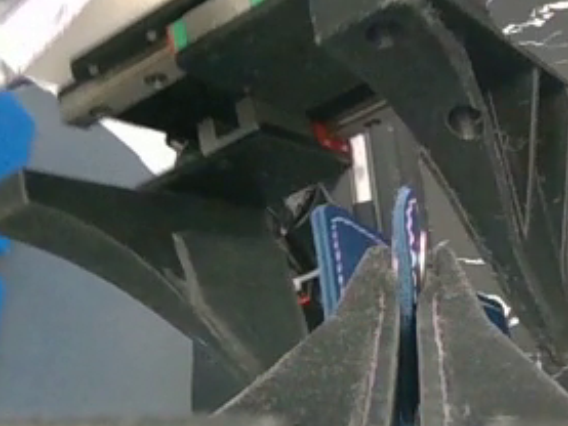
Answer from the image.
[request] Estimate depth: the surface at (314, 384). Tell me briefly.
[reply] Its depth is about 88 millimeters.
[request] What's the z-distance of the surface at (128, 271) from the camera? Tell me briefly.
[reply] 255 millimeters from the camera.
[request] If I'm looking through this camera, how far away is the surface at (302, 33)? Tell me briefly.
[reply] Around 201 millimeters.
[request] Where along the depth axis is the surface at (450, 416), counting from the camera? Tell me briefly.
[reply] About 78 millimeters.
[request] How far does the surface at (286, 58) lie from the point of view of this shot? Tell me briefly.
[reply] About 210 millimeters.
[request] What's the z-distance of the surface at (132, 390) from the camera? Tell me briefly.
[reply] The camera is 578 millimeters from the surface at (132, 390).
